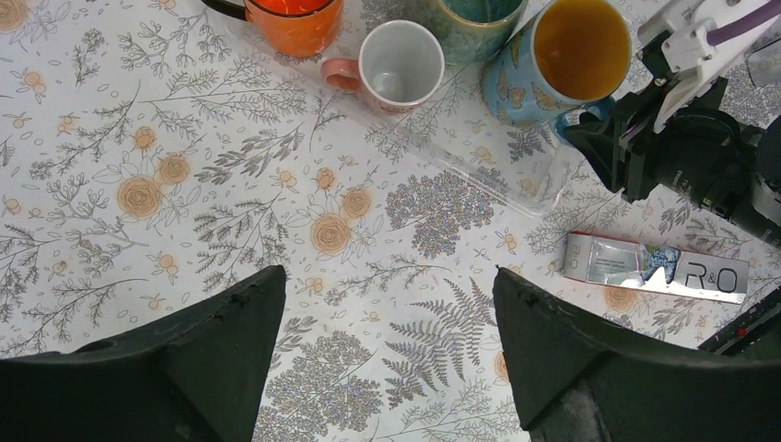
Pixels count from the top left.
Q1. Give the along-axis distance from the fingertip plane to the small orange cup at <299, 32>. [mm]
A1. 257 millimetres or so.

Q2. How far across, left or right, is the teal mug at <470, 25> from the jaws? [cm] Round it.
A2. Just about 6 centimetres to the right.

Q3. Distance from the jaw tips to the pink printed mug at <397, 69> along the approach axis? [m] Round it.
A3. Around 0.29 metres forward.

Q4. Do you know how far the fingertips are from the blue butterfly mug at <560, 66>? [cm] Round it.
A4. 32 centimetres away.

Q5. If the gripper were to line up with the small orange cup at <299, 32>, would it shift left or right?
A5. That's left.

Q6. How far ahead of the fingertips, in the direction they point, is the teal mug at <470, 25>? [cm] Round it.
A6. 25 centimetres.

